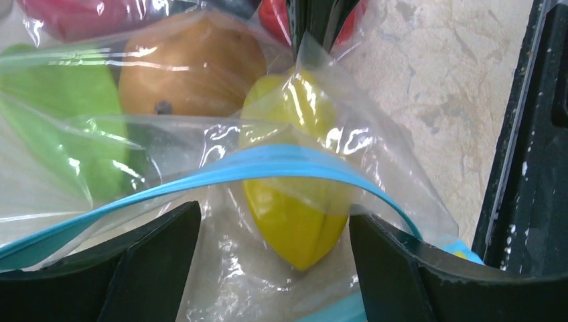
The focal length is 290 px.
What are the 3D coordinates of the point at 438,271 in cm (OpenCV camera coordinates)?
(3.5, 2.6, 6.7)

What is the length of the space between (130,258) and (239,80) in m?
0.092

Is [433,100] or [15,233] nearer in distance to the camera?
[15,233]

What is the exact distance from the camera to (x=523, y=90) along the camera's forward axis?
8.34 inches

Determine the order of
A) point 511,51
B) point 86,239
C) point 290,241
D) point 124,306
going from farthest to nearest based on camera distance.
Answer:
point 511,51, point 86,239, point 290,241, point 124,306

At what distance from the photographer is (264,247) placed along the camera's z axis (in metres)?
0.154

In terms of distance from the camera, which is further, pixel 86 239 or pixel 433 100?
pixel 433 100

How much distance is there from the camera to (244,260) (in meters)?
0.151

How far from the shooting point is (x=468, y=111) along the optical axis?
202 mm

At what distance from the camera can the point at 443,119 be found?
19.8cm

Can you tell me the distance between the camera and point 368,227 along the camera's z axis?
11.4 centimetres

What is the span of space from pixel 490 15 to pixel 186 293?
1.012 feet

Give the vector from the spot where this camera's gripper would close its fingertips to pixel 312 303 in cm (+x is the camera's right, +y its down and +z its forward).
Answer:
(2.0, 4.8, 0.0)

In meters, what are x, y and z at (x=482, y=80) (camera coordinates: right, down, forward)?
(0.146, -0.061, 0.214)

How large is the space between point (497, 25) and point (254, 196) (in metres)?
0.257

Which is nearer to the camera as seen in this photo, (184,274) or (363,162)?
(184,274)

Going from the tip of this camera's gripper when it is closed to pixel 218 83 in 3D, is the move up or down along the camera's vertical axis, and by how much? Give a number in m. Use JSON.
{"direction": "up", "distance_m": 0.061}

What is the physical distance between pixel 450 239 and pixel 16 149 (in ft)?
0.850

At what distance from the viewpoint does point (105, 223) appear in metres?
0.148

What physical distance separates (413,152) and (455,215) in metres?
0.045

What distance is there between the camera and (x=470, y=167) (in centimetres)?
18.4

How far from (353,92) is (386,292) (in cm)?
14.0

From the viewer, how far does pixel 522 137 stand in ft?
0.637

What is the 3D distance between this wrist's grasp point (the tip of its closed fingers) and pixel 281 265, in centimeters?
3.0

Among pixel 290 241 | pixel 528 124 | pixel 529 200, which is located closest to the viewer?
pixel 290 241

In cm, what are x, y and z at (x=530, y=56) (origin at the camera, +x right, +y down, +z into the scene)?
(19.1, -8.3, 22.6)

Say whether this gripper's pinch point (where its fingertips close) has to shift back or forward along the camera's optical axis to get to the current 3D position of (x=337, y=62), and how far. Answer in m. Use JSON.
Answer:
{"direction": "forward", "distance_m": 0.062}
